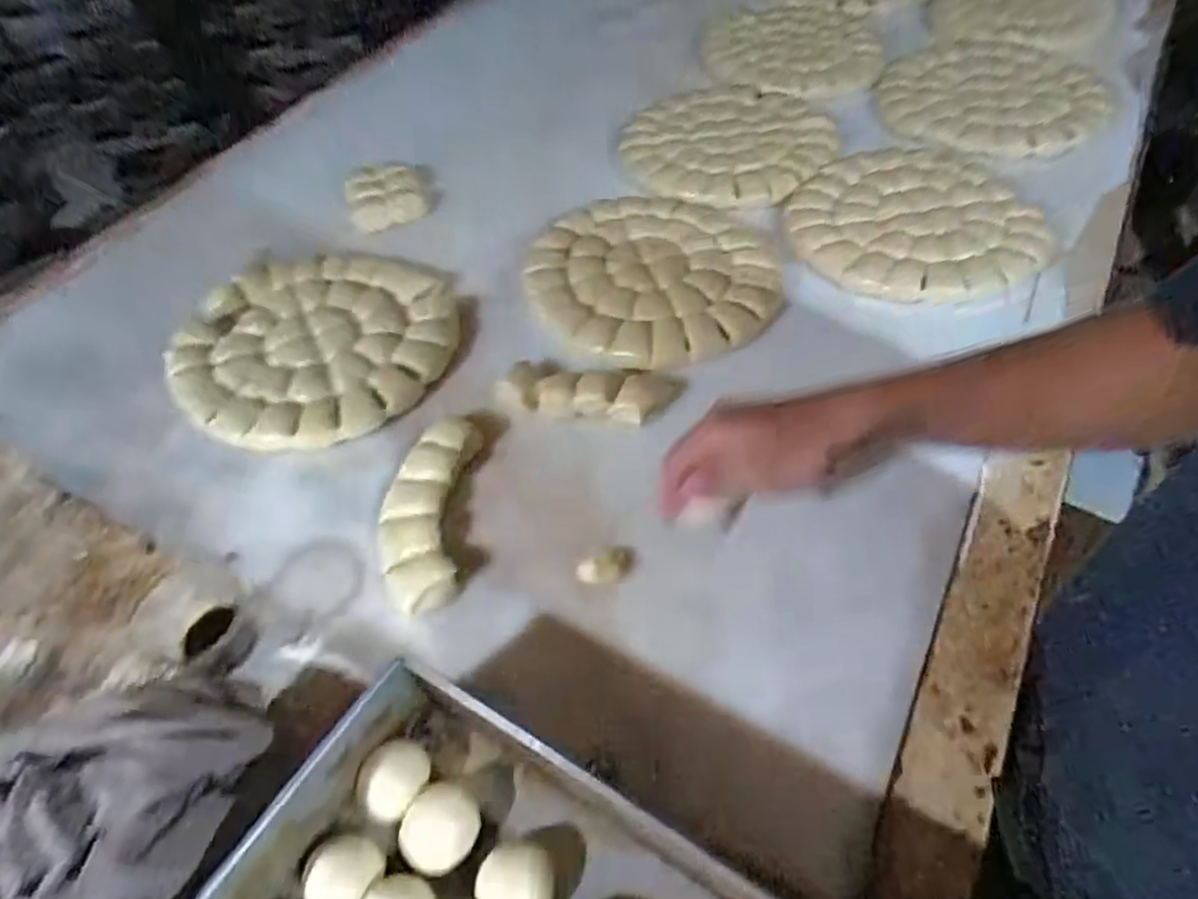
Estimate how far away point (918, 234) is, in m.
0.820
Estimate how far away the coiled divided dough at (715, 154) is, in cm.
97.7
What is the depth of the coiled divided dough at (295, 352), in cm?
77.9
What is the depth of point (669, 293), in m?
0.782
